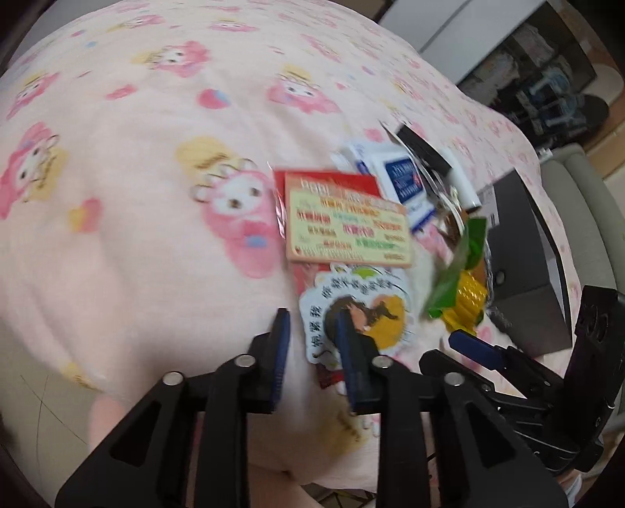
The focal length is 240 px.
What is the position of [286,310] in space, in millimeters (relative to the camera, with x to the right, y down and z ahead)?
(-13, 28, 120)

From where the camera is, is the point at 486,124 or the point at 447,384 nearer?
the point at 447,384

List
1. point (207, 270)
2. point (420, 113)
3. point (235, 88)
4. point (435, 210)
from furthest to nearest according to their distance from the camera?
point (420, 113), point (435, 210), point (235, 88), point (207, 270)

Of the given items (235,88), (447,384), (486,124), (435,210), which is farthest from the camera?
(486,124)

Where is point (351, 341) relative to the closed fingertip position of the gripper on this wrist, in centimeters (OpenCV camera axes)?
(1.7, 0.1, -3.7)

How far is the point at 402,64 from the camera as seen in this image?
1.715 feet

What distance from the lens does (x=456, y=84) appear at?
4.066ft

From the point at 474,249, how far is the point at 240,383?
0.781 ft

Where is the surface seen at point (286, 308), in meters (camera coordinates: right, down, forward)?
(-0.013, 0.029, 0.129)

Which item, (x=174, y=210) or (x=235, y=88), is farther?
(x=235, y=88)

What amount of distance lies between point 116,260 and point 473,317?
0.918ft

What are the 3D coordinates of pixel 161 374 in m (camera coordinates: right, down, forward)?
(-0.069, 0.055, 0.086)

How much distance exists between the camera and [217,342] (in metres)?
0.10

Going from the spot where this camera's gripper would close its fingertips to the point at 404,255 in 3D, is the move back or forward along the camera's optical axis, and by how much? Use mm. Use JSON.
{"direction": "forward", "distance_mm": 39}

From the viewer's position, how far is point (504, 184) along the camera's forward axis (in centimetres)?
29.2

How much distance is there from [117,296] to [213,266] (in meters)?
0.05

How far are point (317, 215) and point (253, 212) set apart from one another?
3.9cm

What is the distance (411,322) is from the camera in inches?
6.44

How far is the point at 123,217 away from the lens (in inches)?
3.90

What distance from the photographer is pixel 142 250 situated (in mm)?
100

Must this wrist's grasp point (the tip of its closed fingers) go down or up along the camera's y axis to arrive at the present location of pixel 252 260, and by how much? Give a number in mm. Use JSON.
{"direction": "up", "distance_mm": 32}

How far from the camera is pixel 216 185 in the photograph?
13.3 centimetres

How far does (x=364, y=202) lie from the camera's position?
165 millimetres

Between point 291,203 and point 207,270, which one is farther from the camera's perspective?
point 291,203

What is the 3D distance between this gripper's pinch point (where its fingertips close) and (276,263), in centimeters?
3.6

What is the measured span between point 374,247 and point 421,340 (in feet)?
0.30
